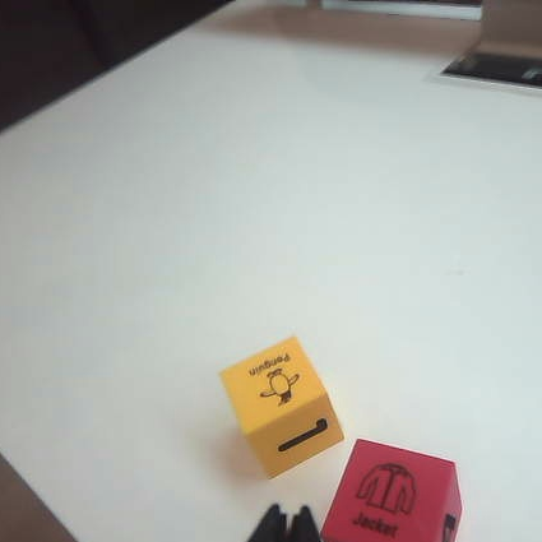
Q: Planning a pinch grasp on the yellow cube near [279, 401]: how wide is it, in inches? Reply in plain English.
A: Measured across, the yellow cube near [279, 401] comes to 1.9 in.
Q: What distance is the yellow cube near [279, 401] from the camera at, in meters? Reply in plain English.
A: The depth of the yellow cube near [279, 401] is 0.319 m.
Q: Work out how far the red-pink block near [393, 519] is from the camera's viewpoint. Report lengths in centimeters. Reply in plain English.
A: The red-pink block near [393, 519] lies at roughly 25.8 cm from the camera.
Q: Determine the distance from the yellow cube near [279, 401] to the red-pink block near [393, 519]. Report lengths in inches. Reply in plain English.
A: The yellow cube near [279, 401] and the red-pink block near [393, 519] are 3.7 in apart.
